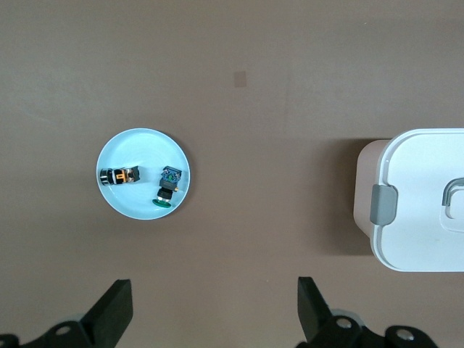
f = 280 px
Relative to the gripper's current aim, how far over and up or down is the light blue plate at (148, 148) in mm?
left: 163 millimeters and up: 84 millimeters
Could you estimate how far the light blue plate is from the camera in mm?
566 millimeters
